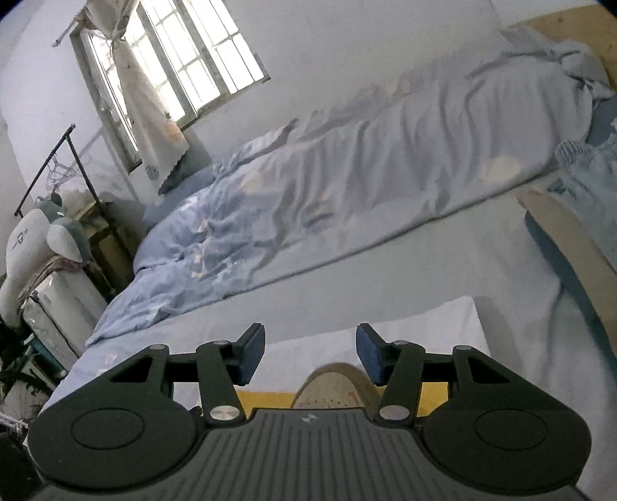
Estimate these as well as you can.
Question: how far apart the toe cap at (331, 389) and the white bed sheet at (385, 269)
Answer: Around 25.2 cm.

Question: Which one is more distant from the lens: the white bed sheet at (385, 269) or the toe cap at (331, 389)?
Answer: That would be the white bed sheet.

Question: how far behind the spot at pixel (210, 332), depth-wise, is the spot at pixel (241, 262)?
Answer: Close to 18.0 cm.

Question: I'm trying to figure out if the spot at pixel (245, 45) or the spot at pixel (367, 104) is closer to the camera. Which?
Answer: Looks like the spot at pixel (367, 104).

Question: Please determine how far apart the spot at pixel (241, 262) and the spot at pixel (210, 332) are.
Answer: It comes to 22.2 cm.

Question: i need the depth for the spot at pixel (87, 345)
Answer: 74.7 cm, roughly.

Question: dist the spot at pixel (87, 345) to the spot at pixel (245, 45)?
Answer: About 143.0 cm.

Question: For the spot at pixel (182, 328) and the spot at pixel (282, 78), whose distance to the camera is larger?
Answer: My answer is the spot at pixel (282, 78).

